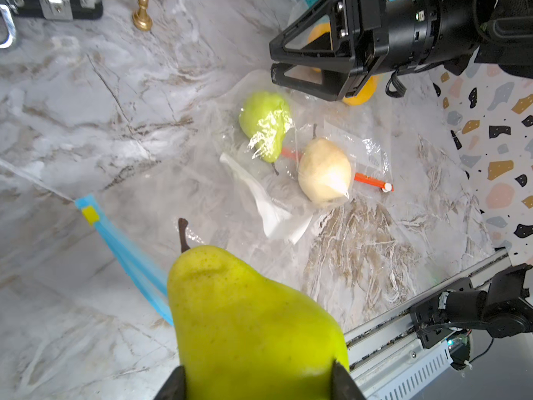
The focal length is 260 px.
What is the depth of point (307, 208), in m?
0.402
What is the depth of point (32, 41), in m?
0.285
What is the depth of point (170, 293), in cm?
12.2
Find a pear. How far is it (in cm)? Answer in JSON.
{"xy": [246, 312], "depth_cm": 10.0}
